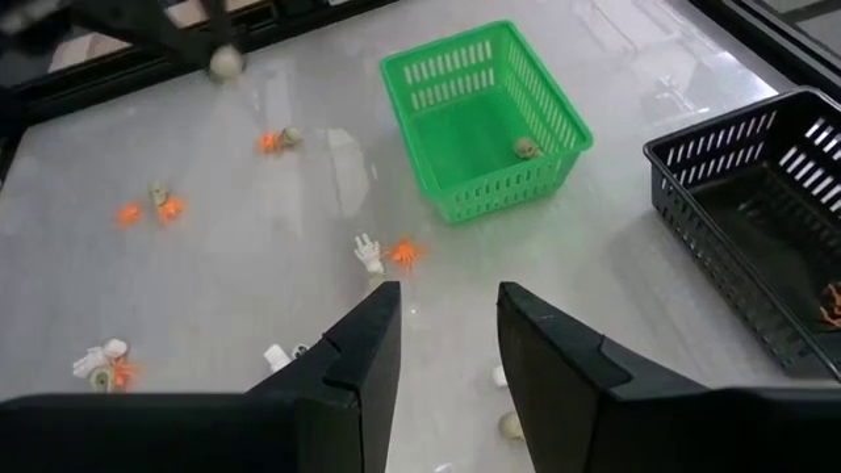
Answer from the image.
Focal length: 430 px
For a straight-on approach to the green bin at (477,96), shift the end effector 42 mm right and 37 mm up.
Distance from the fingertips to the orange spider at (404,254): 203 mm.
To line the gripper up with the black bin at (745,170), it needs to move 215 mm right.
